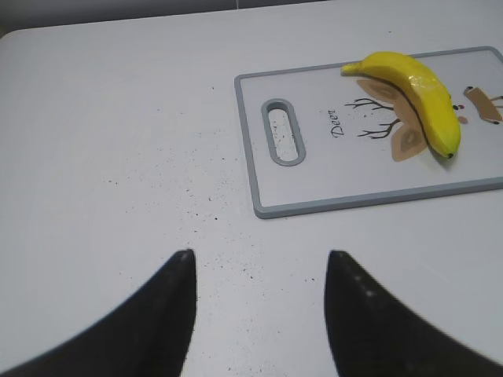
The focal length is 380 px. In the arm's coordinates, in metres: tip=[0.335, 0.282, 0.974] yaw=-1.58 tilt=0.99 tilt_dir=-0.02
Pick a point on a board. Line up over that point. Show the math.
Board: pixel (338, 188)
Going straight down, the gripper lands: below the image
Offset right in the image ≈ 0.088 m
Offset up in the image ≈ 0.185 m
Image right, in the arm's axes = (cos(yaw), sin(yaw)) = (cos(-1.58), sin(-1.58)) = (-0.009, -1.000)
Image up, in the arm's axes = (-sin(yaw), cos(yaw)) = (1.000, -0.009)
Move = offset right × image right + offset up × image up = 0.088 × (-0.009, -1.000) + 0.185 × (1.000, -0.009) = (0.184, -0.090) m
New position = tip + move = (0.335, 0.282) + (0.184, -0.090) = (0.519, 0.192) m
Distance to move = √(0.184² + (-0.090)²) = 0.205 m
Lined up to begin with (within 0.02 m)? 0.205 ≥ 0.02, so no
